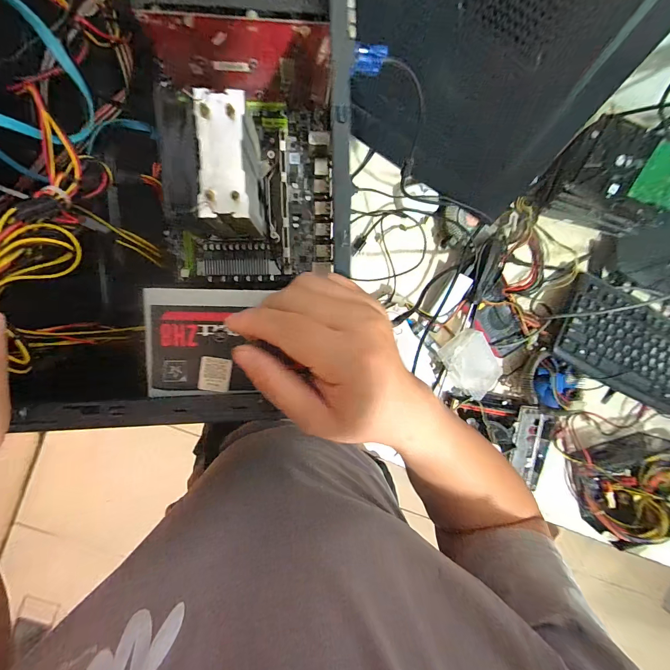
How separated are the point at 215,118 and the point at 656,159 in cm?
52.1

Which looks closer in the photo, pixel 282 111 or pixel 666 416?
pixel 282 111

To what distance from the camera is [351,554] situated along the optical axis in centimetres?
24.3

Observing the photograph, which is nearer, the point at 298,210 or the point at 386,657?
the point at 386,657

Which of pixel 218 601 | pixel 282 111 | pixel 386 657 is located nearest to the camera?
pixel 386 657

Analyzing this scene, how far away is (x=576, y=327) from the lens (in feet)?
1.82

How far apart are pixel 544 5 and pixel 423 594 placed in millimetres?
534

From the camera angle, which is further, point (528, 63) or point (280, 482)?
point (528, 63)

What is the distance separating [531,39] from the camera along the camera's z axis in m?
0.36

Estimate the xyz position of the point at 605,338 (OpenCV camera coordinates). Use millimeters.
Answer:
(444, 6, 563)

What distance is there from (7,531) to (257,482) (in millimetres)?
1603

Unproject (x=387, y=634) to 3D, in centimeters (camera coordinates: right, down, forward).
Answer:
(3.1, 17.5, 20.1)

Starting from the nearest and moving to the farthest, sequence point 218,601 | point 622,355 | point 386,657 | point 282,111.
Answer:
point 386,657 → point 218,601 → point 282,111 → point 622,355

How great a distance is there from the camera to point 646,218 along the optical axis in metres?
0.46

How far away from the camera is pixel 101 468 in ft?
4.61

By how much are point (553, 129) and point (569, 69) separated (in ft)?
0.18

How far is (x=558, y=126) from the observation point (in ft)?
1.29

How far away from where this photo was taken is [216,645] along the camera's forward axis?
7.76 inches

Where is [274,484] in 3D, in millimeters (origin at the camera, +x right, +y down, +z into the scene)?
(-58, 143, 327)

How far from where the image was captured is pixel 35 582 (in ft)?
4.17

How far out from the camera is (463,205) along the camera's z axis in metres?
0.53

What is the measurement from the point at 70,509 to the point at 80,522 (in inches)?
2.53

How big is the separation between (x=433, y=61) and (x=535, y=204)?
29.0cm
